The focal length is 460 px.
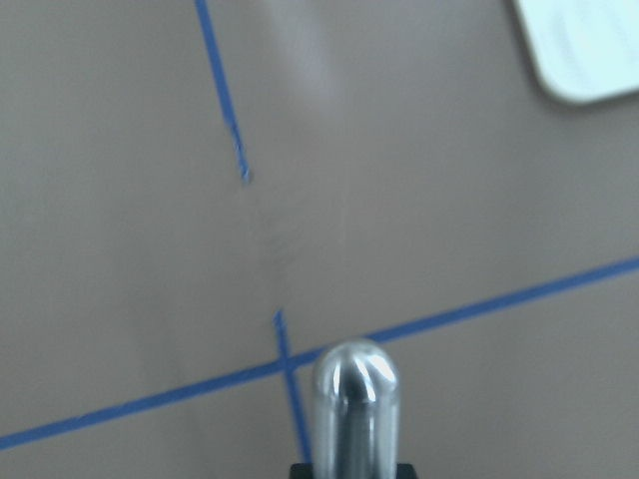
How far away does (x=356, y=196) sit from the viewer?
38.0cm

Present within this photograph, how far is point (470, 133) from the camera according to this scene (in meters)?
0.383

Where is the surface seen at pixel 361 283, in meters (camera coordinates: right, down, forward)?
(0.033, 0.033, 0.369)

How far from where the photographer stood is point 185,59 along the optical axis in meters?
0.405

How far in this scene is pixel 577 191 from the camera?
37.1cm

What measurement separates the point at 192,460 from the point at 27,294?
0.191 meters

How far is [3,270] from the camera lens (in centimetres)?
38.5

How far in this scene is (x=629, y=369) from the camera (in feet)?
1.145

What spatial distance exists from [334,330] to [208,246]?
12.3 centimetres

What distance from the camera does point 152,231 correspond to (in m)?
0.384

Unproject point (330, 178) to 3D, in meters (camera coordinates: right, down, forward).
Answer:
(0.009, -0.053, 0.383)

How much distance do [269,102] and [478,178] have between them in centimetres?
18.6

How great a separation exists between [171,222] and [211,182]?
0.153 ft

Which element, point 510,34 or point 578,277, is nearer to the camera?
point 578,277

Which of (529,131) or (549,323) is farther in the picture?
(529,131)

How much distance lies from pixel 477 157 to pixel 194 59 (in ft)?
0.840

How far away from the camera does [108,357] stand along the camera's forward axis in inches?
14.55

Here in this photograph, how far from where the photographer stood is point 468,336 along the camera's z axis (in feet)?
1.176

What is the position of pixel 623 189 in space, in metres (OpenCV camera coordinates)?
(0.242, -0.043, 0.370)

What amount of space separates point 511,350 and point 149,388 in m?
0.283
